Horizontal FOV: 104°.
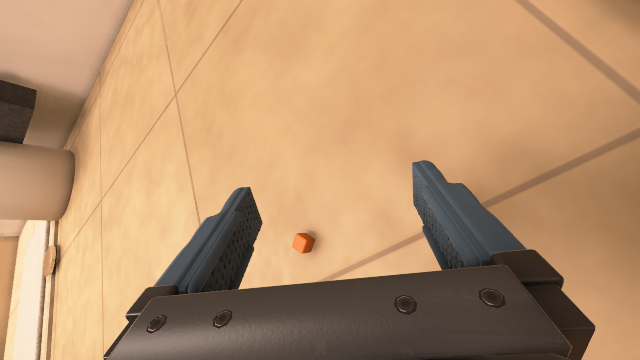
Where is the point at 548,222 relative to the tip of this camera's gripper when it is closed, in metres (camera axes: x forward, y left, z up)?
(0.064, -0.189, -0.027)

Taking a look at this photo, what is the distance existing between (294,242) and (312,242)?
0.082 ft

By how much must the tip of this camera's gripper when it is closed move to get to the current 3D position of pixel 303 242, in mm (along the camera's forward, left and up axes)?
(188, 29, -75)

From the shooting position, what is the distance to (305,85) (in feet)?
1.34

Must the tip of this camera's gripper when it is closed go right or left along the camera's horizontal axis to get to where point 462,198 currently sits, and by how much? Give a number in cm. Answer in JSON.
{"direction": "right", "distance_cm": 5.0}

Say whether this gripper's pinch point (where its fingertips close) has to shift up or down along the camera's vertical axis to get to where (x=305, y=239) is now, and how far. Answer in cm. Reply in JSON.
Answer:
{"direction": "down", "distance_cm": 7.1}

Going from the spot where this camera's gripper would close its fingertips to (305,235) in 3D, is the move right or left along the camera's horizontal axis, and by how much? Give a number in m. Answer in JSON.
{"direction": "left", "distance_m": 0.027}

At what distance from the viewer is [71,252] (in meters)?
1.11

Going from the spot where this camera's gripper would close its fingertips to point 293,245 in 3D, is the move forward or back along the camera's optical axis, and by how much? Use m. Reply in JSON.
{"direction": "forward", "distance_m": 0.197}

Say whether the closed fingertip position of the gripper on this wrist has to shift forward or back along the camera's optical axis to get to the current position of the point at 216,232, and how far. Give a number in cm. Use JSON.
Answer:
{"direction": "back", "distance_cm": 3.9}

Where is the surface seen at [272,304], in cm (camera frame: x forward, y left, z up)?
(6.2, 1.2, -3.1)

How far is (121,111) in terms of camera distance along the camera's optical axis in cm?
95.9

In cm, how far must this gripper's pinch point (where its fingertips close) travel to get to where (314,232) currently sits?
21.7

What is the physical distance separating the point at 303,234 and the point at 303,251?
0.02 metres

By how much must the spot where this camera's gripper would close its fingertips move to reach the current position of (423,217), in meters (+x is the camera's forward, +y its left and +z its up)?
(-0.023, -0.046, -0.010)

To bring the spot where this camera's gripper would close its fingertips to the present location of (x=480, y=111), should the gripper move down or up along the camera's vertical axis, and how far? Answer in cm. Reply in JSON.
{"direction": "up", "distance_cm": 7.9}

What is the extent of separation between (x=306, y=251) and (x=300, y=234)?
0.96 inches

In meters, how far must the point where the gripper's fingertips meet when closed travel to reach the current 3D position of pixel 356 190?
0.18

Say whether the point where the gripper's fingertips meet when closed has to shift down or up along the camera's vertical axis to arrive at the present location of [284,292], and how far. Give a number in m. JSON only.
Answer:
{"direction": "down", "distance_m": 0.020}

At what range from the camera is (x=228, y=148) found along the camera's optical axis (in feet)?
1.68
